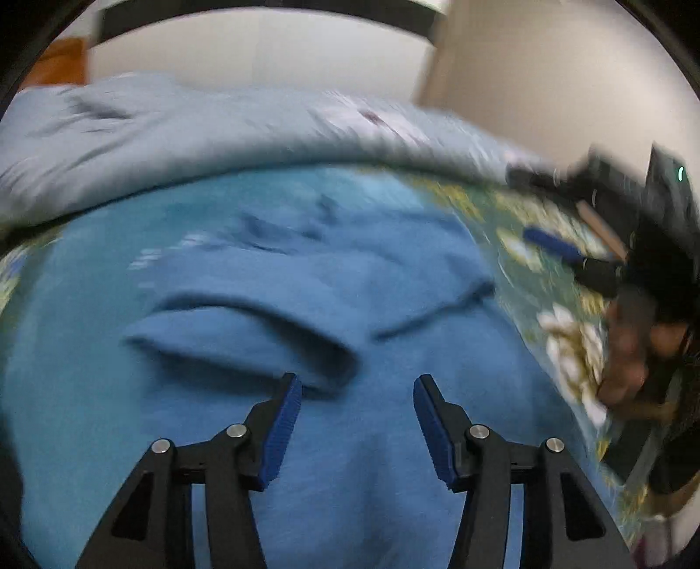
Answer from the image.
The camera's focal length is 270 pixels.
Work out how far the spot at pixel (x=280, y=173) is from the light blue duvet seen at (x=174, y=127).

24.2 centimetres

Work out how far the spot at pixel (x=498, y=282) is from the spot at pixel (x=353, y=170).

28.4 centimetres

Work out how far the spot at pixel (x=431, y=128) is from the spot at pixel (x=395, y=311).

46.2 centimetres

